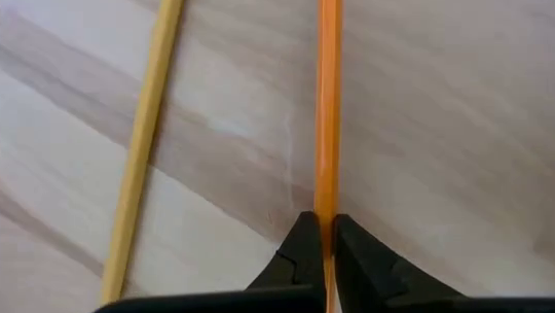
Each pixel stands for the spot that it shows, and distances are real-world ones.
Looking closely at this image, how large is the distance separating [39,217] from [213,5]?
9.9 cm

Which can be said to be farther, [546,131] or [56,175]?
[56,175]

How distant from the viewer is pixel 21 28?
0.125 m

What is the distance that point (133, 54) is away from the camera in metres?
0.120

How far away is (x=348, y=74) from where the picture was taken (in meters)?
0.111

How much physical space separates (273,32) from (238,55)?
0.046 feet

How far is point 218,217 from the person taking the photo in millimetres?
118

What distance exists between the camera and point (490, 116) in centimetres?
10.6

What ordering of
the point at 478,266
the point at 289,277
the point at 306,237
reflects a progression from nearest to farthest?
the point at 289,277 < the point at 306,237 < the point at 478,266

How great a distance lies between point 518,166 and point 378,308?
8.1 cm

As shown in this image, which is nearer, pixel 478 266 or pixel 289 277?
pixel 289 277

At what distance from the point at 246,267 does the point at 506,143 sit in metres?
0.098

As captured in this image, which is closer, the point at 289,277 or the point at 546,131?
the point at 289,277

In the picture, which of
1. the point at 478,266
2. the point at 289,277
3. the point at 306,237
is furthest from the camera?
the point at 478,266

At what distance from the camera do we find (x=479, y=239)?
0.350 feet

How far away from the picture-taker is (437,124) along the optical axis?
10.8cm

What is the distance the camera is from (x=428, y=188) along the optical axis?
0.109 meters

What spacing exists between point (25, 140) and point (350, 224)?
0.119 metres

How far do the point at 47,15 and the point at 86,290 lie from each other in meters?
0.099

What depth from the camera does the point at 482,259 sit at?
0.107 meters

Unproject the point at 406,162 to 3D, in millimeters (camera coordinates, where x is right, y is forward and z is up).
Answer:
(44, 109, -2)

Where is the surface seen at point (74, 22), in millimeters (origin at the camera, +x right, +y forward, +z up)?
(-71, 123, 47)

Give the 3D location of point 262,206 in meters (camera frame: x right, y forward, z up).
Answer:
(-0.005, 0.116, -0.017)
